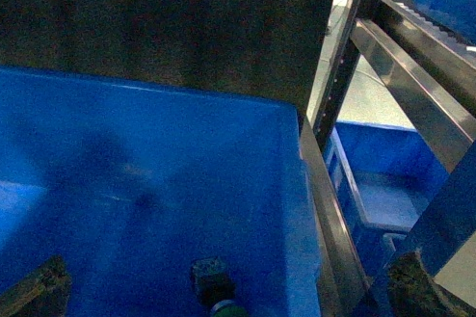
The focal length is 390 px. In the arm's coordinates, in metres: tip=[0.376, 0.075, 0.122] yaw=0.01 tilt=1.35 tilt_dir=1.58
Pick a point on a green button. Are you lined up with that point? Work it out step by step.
Green button: pixel (227, 315)
Going straight down, the gripper lands: below the picture
Offset right in the picture ≈ 0.025 m
Offset up in the picture ≈ 0.120 m
Picture right, in the arm's axes = (cos(yaw), sin(yaw)) = (cos(0.01), sin(0.01)) = (1.000, 0.010)
Picture up, in the arm's axes = (-sin(yaw), cos(yaw)) = (-0.010, 1.000)
Move = offset right * picture right + offset up * picture up = 0.025 * (1.000, 0.010) + 0.120 * (-0.010, 1.000) = (0.024, 0.120) m
Goal = tip + move = (0.376, 0.075) + (0.024, 0.120) = (0.400, 0.195) m
Length of the move = sqrt(0.024^2 + 0.120^2) = 0.122 m
Lined up (within 0.02 m)? 0.122 >= 0.02, so no
